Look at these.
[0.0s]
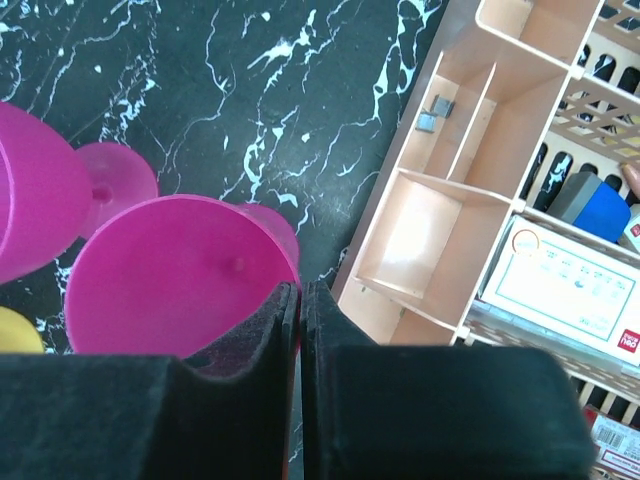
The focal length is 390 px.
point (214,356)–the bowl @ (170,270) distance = 110mm
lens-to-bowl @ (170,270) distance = 174mm
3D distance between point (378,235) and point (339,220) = 36mm
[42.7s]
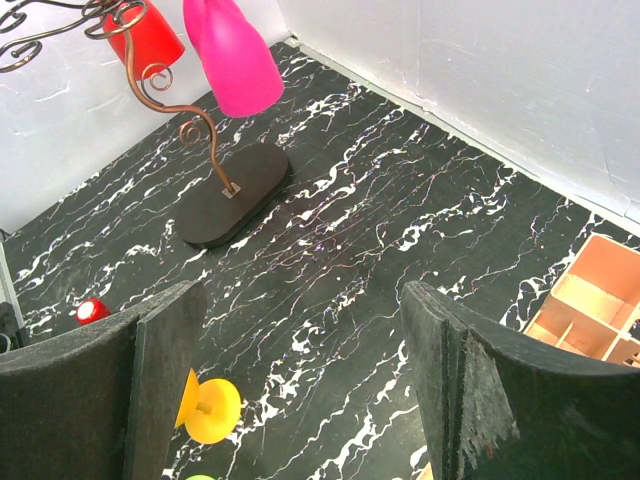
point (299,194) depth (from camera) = 623mm
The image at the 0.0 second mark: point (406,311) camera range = 310mm
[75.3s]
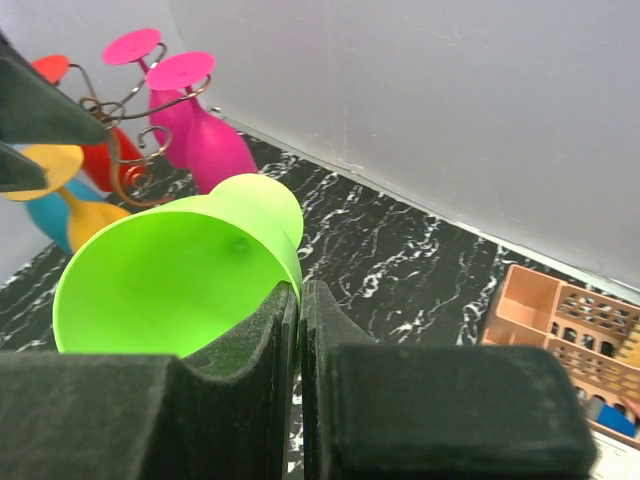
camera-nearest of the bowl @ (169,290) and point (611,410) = point (611,410)
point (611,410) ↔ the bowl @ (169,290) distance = 174mm
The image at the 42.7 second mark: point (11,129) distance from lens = 691mm
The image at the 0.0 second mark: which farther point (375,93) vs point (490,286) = point (375,93)
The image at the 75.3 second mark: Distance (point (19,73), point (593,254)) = 720mm
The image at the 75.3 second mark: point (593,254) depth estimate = 601mm
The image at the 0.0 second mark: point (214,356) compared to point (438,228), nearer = point (214,356)
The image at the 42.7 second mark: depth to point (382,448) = 414mm
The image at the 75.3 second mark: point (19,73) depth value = 254mm
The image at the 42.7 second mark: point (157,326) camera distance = 108mm
